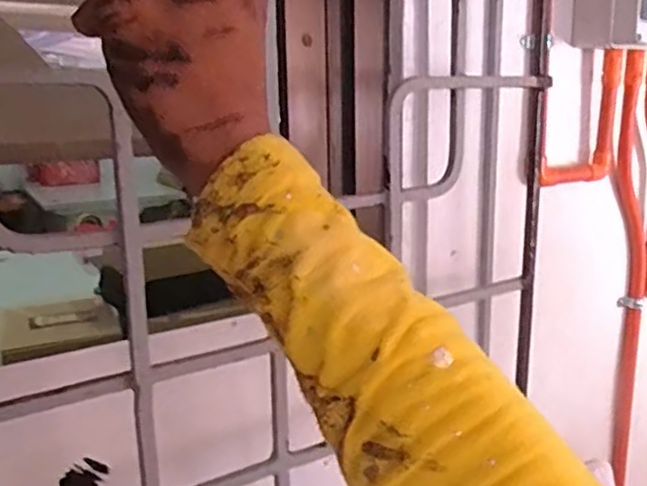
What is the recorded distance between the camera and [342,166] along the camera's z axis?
72.7 centimetres

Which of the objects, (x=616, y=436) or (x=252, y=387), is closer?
(x=252, y=387)

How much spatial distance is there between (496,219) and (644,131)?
0.325 metres

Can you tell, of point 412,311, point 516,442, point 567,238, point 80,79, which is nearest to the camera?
point 516,442

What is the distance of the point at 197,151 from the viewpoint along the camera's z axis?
0.846 feet

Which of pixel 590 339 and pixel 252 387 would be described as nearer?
pixel 252 387

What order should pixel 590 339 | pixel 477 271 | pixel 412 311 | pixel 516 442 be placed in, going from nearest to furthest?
pixel 516 442
pixel 412 311
pixel 477 271
pixel 590 339

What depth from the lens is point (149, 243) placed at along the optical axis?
0.491 metres

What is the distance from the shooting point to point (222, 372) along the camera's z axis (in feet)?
2.117

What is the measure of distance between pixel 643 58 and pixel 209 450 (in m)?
0.757

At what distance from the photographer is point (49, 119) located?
0.726 m

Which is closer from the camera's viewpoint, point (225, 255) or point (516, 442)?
point (516, 442)

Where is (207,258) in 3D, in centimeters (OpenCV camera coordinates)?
(-4.7, 0.6, 26.9)

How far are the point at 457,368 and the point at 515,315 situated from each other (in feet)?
1.834

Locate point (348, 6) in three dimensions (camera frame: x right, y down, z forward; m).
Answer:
(0.028, -0.260, 0.693)

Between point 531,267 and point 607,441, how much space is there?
1.496 feet

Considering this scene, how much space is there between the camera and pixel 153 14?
0.246 metres

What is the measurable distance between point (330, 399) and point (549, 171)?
642 millimetres

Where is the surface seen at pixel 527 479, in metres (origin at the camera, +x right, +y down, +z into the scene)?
(0.070, 0.081, 0.212)

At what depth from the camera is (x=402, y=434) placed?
22.7cm

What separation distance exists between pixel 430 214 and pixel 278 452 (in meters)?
0.316

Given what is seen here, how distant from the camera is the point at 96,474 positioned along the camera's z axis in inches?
23.67

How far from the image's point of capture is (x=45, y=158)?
74.5cm
